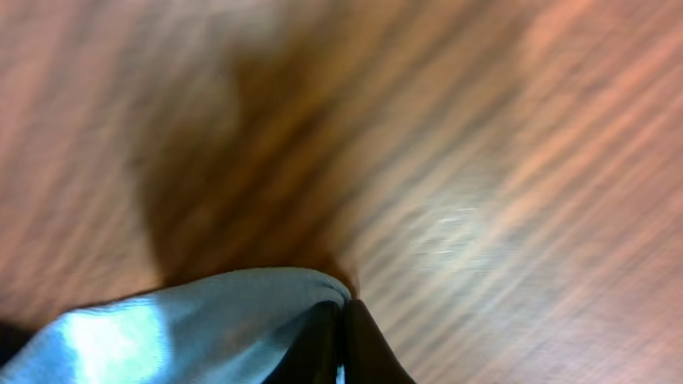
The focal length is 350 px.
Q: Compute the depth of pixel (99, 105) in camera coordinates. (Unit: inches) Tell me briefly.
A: From the lens, pixel (99, 105) is about 2.9 inches away.
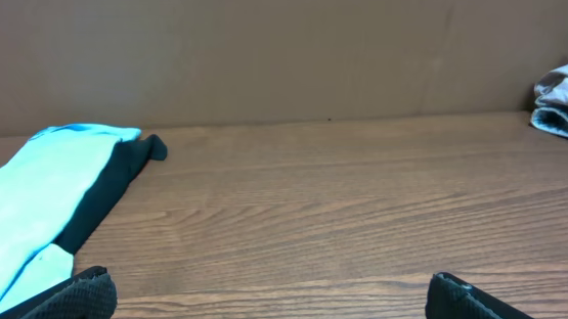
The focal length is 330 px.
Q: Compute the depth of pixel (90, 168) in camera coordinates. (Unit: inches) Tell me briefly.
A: From the lens, pixel (90, 168) is about 16.8 inches away.
